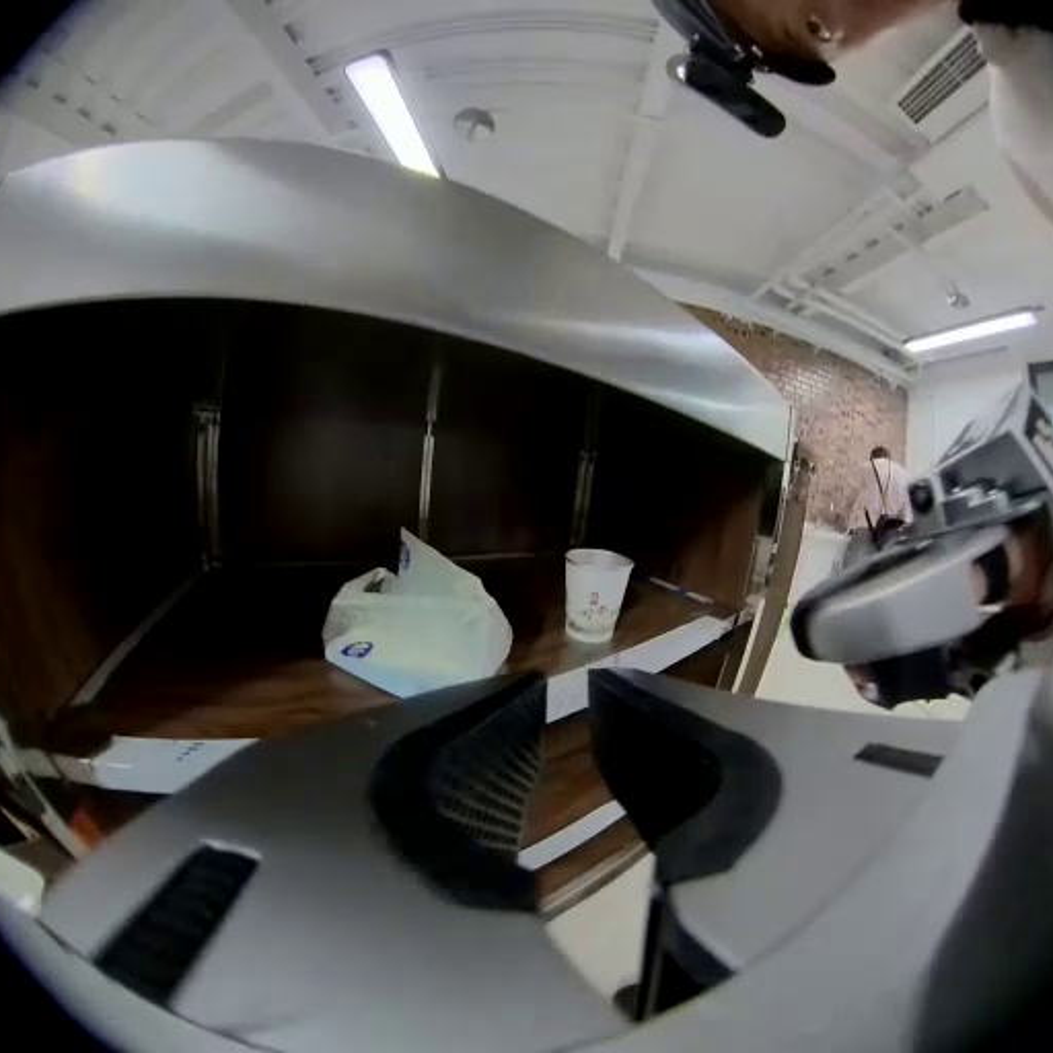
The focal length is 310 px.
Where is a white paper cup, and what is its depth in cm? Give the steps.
Location: (597, 572)
Opposite edges: (568, 596), (622, 596)
Size in pixels = 622 − 568 = 54 px
Real size ≈ 5.4 cm
Distance from the camera = focal length × real size / size in pixels = 310 × 5.4 / 54 = 31.0 cm
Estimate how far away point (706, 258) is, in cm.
186.0
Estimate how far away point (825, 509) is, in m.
2.450
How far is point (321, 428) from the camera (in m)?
0.405
